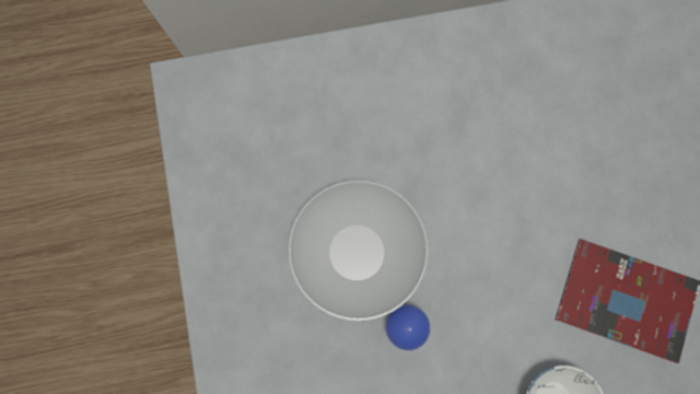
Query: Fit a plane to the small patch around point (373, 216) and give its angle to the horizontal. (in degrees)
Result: 54
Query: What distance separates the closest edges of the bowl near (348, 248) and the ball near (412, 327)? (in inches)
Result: 1.0
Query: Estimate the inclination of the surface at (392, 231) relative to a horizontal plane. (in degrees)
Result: 54
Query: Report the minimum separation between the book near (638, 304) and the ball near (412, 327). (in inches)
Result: 7.9
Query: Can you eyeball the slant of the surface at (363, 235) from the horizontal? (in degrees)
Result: 0
